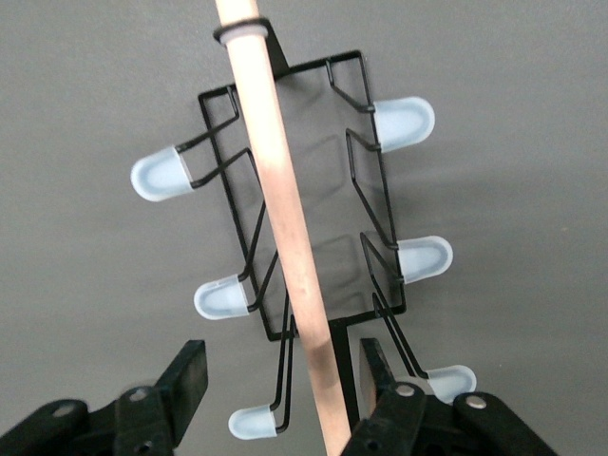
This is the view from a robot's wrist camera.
depth at the rod at pixel column 284, row 229 (centimetres):
15
distance from camera to the spot at column 552, row 212 (centimetres):
32
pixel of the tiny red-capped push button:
Not in frame
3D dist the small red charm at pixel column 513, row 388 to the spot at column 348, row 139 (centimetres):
Not in this picture
depth to the spot at column 49, row 193 (centimetres):
32
